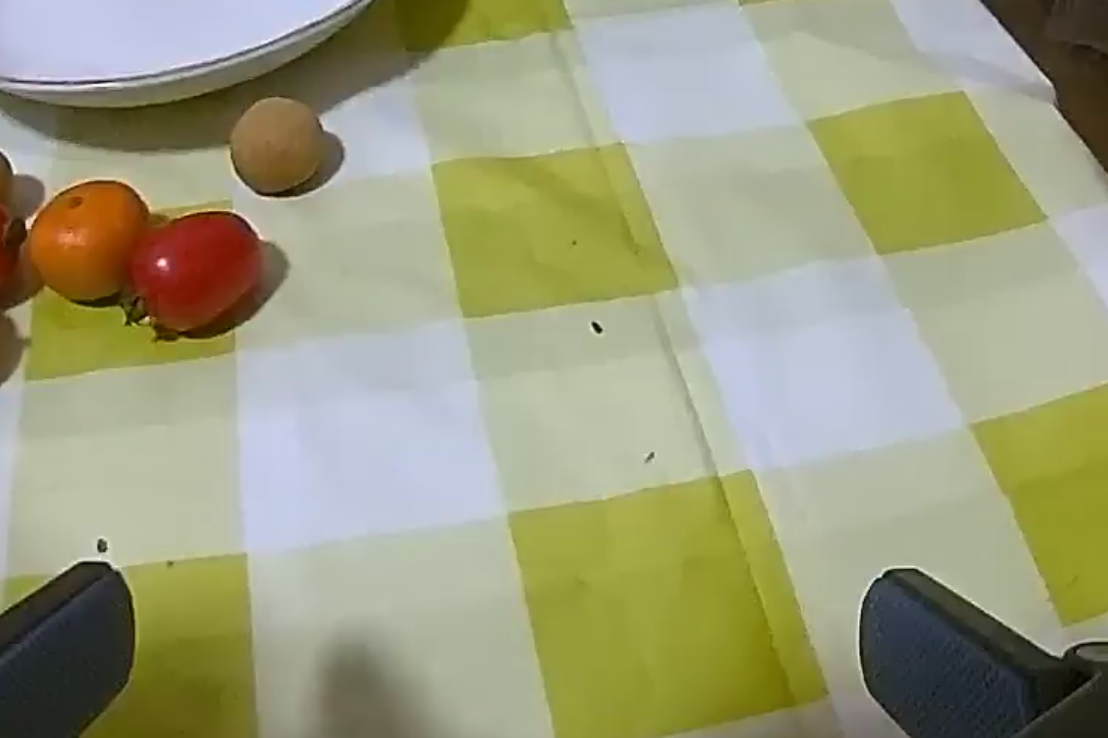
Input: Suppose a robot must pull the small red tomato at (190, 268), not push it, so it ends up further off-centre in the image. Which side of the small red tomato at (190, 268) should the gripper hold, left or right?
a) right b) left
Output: b)
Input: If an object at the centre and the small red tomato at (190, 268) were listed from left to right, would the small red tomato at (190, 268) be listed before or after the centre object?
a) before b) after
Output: a)
